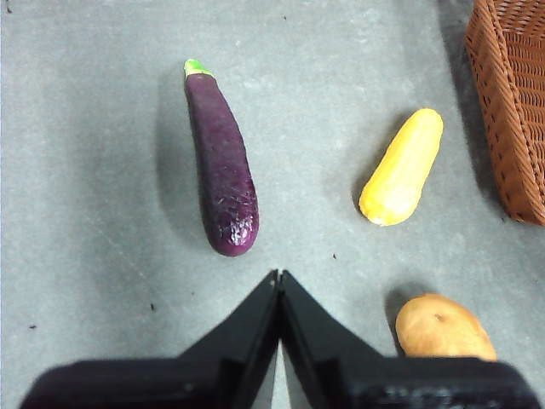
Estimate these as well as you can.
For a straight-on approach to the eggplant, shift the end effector 0.041 meters to the left and 0.001 meters up.
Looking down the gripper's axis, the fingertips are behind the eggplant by 0.162 meters.
